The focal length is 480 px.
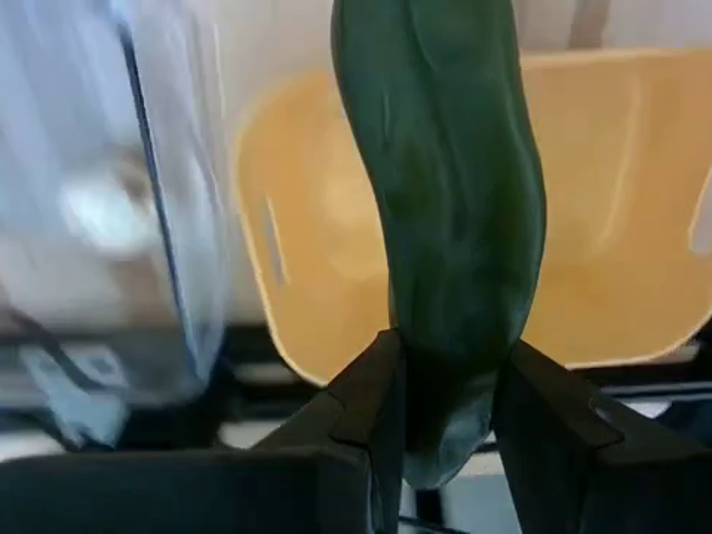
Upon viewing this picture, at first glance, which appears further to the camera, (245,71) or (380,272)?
(380,272)

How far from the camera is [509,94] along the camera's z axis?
0.251 feet

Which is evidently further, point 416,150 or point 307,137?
point 307,137

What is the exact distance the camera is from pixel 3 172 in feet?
0.844

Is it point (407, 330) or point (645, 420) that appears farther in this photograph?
point (407, 330)

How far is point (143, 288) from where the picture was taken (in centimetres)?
29.7

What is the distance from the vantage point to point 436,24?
0.239 feet

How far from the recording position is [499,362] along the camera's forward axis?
0.090 metres

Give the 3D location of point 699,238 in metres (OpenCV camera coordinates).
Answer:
(0.162, -0.014, 0.210)

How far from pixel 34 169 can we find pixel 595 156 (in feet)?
0.946

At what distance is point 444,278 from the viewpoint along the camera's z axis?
88mm

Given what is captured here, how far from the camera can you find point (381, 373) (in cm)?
8.3

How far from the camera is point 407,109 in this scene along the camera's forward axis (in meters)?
0.080

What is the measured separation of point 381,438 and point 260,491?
3.4 centimetres

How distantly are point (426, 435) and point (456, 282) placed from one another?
35 millimetres

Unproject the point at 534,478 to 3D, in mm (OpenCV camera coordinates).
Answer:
(29, 34, 75)

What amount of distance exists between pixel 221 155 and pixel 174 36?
56mm

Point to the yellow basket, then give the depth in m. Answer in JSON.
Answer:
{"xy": [622, 223], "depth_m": 0.260}

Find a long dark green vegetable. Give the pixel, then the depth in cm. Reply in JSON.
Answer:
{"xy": [442, 193], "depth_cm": 8.3}
